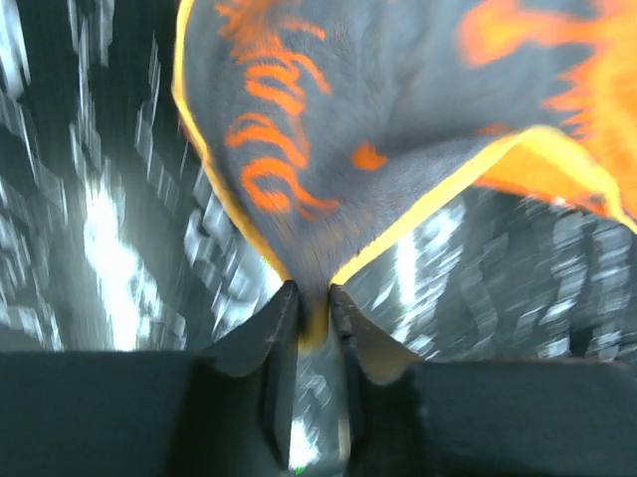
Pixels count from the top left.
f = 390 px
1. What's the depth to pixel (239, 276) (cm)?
Roughly 24.6 centimeters
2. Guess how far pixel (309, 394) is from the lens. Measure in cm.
Roughly 28.0 centimeters
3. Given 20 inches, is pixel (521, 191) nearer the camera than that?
Yes
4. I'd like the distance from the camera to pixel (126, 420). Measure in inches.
Roughly 1.2 inches
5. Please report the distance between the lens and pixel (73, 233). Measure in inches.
Roughly 8.3 inches
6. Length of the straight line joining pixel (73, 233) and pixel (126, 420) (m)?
Roughly 0.219 meters
